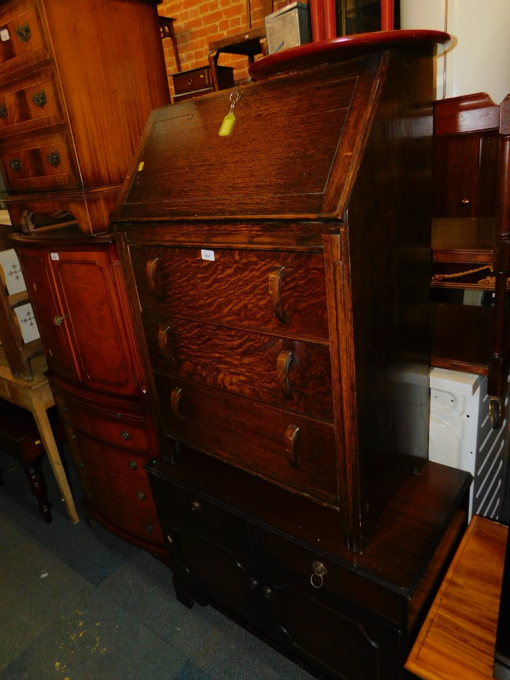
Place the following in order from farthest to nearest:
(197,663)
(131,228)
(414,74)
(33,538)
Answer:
(33,538) > (197,663) > (131,228) > (414,74)

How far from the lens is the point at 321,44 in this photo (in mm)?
879

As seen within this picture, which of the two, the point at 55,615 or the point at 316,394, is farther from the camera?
the point at 55,615

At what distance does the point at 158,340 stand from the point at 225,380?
0.26m

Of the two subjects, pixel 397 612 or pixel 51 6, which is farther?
pixel 51 6

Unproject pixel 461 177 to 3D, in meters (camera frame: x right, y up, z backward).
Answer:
(0.64, 0.51, -1.49)

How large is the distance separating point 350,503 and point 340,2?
1.57m

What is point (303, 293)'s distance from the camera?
3.29 ft

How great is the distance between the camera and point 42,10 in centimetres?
141

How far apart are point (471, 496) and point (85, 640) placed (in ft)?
5.04

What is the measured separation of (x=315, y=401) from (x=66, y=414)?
1.46 metres

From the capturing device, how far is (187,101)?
126cm

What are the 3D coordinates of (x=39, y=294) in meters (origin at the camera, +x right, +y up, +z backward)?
(-0.88, 0.18, -1.94)

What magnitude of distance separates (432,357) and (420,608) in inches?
25.6

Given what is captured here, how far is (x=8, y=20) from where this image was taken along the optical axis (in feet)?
4.97

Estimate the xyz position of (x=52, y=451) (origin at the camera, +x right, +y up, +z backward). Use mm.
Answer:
(-998, -547, -2359)

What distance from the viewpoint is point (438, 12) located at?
1.32m

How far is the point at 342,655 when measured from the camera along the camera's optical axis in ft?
4.33

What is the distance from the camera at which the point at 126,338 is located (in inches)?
68.0

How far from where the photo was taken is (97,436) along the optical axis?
2.02 metres

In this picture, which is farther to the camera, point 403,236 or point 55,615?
point 55,615

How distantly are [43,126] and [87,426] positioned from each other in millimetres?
1176

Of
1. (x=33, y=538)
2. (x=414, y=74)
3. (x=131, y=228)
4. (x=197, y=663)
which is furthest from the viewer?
(x=33, y=538)
